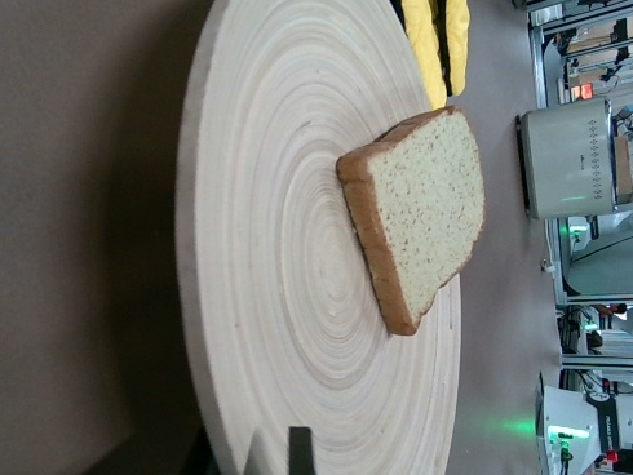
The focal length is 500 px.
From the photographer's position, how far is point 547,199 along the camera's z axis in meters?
1.155

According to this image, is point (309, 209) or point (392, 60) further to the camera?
point (392, 60)

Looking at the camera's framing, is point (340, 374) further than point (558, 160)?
No

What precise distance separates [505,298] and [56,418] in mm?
807

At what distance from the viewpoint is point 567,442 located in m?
1.049

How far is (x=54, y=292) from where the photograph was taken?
139 millimetres

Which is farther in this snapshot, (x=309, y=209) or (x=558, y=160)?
(x=558, y=160)

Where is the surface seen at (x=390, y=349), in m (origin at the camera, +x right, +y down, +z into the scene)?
(0.047, 0.071, 0.318)

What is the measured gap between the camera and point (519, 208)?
1.089 metres

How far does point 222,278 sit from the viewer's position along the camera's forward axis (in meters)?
0.144

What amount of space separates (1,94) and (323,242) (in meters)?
0.161

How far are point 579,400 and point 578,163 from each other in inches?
20.05

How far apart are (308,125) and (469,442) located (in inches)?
17.73

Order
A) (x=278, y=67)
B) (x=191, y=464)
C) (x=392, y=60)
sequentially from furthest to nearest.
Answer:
(x=392, y=60)
(x=278, y=67)
(x=191, y=464)

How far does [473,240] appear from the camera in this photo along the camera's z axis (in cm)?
37.1

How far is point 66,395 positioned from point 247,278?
0.071 metres

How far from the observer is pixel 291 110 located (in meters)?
0.227

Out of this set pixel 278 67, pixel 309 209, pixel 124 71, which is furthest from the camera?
pixel 309 209

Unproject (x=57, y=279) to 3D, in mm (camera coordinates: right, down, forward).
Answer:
(-75, 12, 140)

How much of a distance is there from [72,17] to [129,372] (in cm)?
11.4

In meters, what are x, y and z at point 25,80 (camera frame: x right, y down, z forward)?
(-0.082, -0.044, 0.138)

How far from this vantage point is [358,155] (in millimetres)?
278

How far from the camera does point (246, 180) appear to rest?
0.184 m
